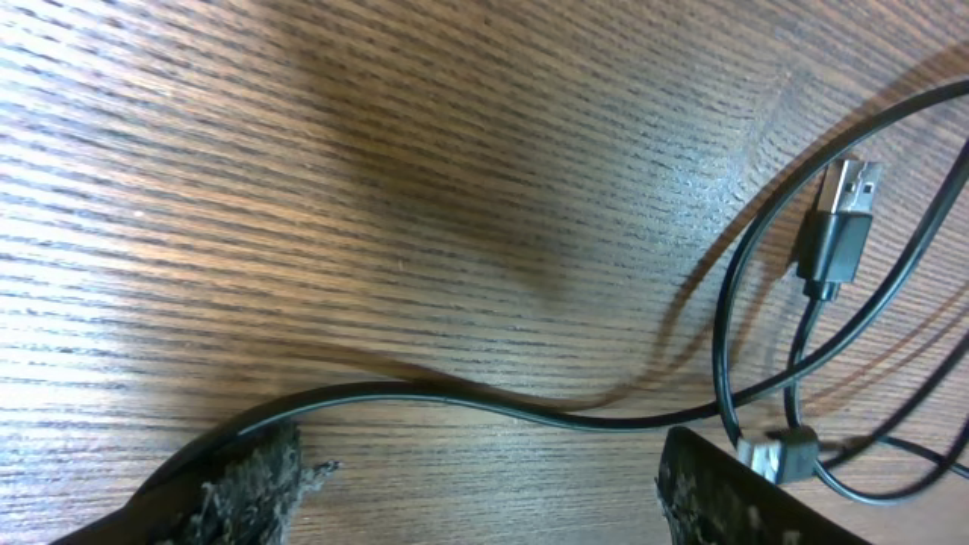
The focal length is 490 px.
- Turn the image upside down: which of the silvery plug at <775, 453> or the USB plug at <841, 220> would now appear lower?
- The USB plug.
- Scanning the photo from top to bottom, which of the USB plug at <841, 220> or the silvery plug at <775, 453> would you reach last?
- The silvery plug.
